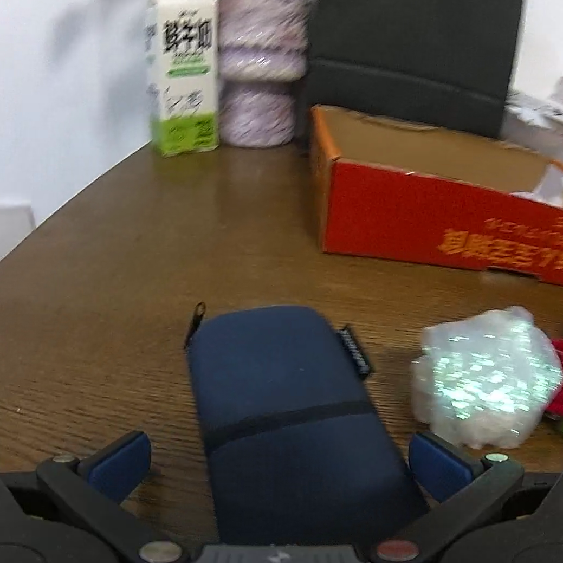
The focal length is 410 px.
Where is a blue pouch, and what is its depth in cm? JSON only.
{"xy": [304, 464], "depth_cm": 13.0}
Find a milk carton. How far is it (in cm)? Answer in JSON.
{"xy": [181, 13], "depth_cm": 34.4}
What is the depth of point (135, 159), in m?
0.454
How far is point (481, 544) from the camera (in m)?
0.057
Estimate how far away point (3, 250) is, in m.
0.789
